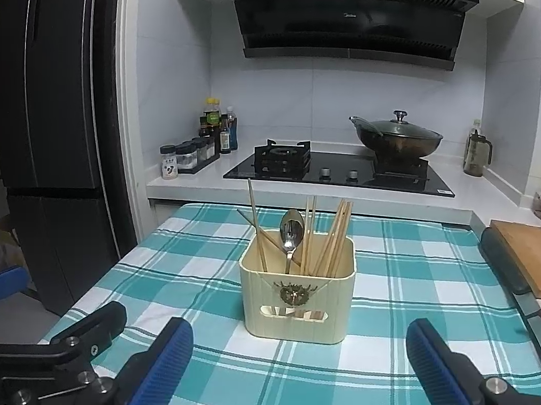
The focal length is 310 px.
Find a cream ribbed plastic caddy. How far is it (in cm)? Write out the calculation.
Pixel: (298, 299)
Opposite edges: (242, 290), (353, 290)
Size in pixels = 353 - 242 = 111 px
Real size ≈ 15.3 cm
Depth = focal length * real size / size in pixels = 310 * 15.3 / 111 = 42.7 cm
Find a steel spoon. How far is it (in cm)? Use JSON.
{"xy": [291, 232], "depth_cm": 49.9}
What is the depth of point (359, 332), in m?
0.476
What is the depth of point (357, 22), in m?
0.964
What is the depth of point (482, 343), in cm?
43.0
